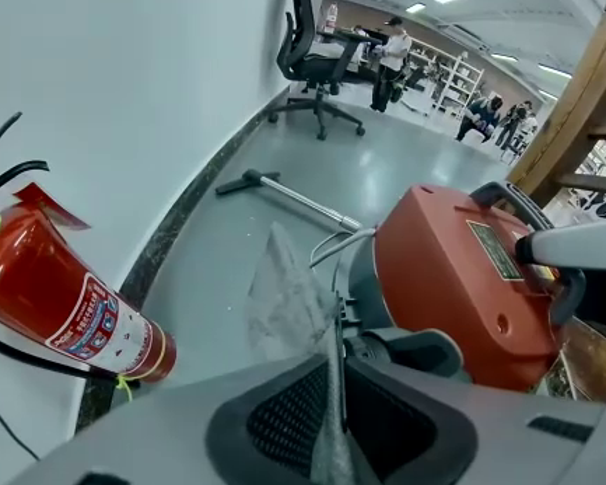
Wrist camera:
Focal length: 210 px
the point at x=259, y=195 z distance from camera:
795 mm
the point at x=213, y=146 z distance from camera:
780 mm
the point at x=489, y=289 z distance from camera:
96 mm
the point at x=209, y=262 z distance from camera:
585 mm
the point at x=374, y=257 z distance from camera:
182 mm
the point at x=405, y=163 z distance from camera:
1260 mm
